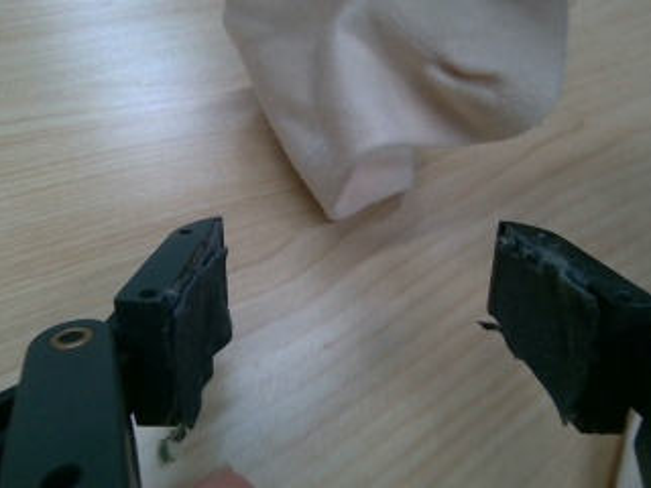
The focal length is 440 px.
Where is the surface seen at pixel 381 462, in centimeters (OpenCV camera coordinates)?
(1.3, 5.2, 10.4)

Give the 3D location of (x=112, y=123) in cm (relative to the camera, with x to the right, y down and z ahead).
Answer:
(-7.5, -4.3, 15.3)

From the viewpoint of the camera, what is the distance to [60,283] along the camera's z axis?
0.115 meters

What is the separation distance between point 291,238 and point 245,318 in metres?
0.031

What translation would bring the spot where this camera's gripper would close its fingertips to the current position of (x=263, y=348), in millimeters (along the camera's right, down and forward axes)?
(-23, 20, 2)

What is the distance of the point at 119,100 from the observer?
161 millimetres

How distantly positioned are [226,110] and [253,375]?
10.4cm

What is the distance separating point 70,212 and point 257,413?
0.081 m

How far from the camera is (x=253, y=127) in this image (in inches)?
6.51

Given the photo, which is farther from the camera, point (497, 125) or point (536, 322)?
point (497, 125)

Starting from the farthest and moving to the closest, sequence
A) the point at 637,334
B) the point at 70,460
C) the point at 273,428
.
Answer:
the point at 273,428 → the point at 637,334 → the point at 70,460

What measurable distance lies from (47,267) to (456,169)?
142mm

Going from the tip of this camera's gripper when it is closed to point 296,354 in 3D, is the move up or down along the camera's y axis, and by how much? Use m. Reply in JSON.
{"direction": "down", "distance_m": 0.022}

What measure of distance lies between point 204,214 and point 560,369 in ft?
0.341

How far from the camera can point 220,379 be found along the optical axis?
109 millimetres

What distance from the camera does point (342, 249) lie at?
139mm

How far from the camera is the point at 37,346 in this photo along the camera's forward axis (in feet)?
0.205

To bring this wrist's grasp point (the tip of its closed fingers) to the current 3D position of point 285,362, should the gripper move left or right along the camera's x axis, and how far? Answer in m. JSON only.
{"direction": "left", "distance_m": 0.017}

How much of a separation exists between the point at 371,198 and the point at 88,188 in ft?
0.291

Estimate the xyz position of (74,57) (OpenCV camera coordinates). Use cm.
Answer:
(-9.9, -7.3, 17.1)

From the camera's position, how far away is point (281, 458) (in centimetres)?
10.1

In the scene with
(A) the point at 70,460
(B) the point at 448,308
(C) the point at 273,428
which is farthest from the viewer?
(B) the point at 448,308

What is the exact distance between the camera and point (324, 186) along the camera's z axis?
0.135m

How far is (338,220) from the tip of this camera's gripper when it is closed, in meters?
0.035

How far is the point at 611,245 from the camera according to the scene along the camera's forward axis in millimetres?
163

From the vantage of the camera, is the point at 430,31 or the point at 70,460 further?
the point at 430,31

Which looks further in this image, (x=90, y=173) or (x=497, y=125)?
(x=90, y=173)
